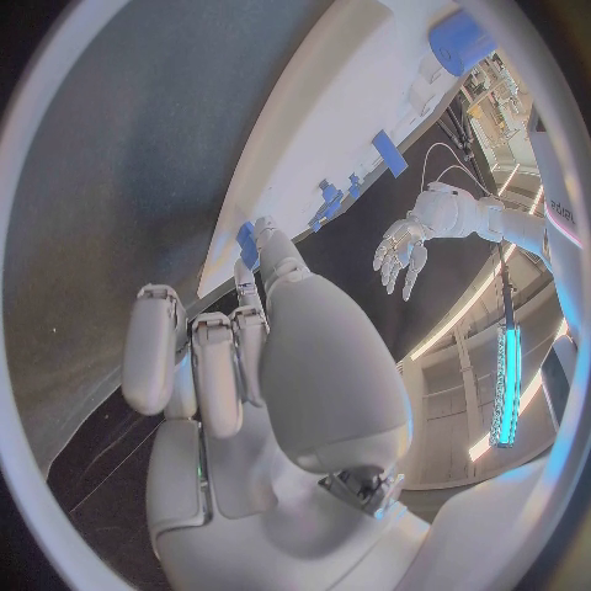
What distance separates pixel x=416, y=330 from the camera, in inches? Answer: 42.0
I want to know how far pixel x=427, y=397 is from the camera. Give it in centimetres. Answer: 207.1
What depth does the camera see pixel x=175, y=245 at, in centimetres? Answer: 8.4
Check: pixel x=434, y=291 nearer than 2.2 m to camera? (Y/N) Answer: Y
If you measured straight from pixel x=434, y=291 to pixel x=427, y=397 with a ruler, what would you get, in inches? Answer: 88.9
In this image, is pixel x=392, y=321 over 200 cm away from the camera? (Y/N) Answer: N
